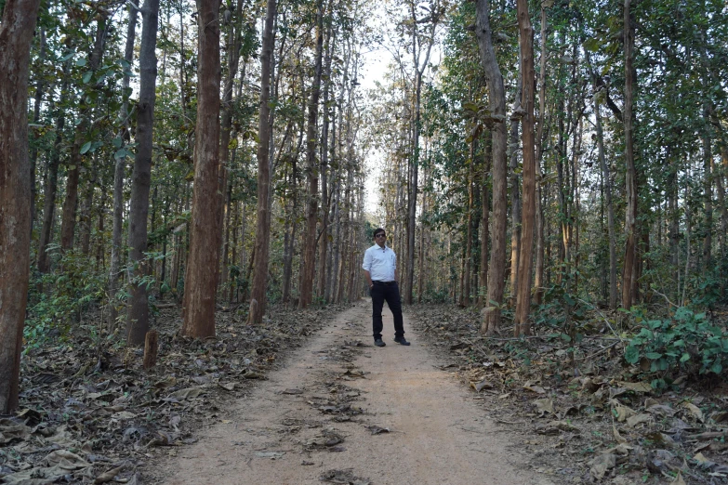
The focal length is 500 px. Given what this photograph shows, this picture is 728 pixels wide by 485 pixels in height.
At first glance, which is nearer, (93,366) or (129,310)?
(93,366)

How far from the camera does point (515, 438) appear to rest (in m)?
4.11

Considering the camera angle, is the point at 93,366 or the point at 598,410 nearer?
the point at 598,410

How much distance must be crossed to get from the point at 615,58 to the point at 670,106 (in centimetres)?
176

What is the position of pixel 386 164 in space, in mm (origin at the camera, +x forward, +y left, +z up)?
(42406, -1893, 6587)

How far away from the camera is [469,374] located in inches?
261

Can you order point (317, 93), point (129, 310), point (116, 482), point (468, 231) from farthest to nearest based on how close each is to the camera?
point (468, 231) > point (317, 93) > point (129, 310) > point (116, 482)

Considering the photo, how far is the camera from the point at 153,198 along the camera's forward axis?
23.1 m

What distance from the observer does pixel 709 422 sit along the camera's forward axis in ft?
12.2

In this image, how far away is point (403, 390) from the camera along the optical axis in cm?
575

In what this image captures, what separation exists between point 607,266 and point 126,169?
17.8 m

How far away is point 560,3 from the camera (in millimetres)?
13945

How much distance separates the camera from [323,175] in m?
20.5

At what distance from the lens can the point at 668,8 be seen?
10.3 m

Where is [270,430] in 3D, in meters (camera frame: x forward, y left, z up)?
(4.28, 0.80, -1.61)

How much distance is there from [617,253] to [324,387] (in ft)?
48.0

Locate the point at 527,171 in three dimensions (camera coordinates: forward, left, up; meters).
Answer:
(7.61, -2.49, 1.08)

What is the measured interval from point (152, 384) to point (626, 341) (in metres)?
4.99

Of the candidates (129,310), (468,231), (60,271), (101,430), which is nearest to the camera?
(101,430)

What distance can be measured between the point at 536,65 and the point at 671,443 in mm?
13774

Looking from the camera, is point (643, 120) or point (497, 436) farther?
point (643, 120)

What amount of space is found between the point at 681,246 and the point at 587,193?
32.1 ft

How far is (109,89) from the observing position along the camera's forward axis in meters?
6.11
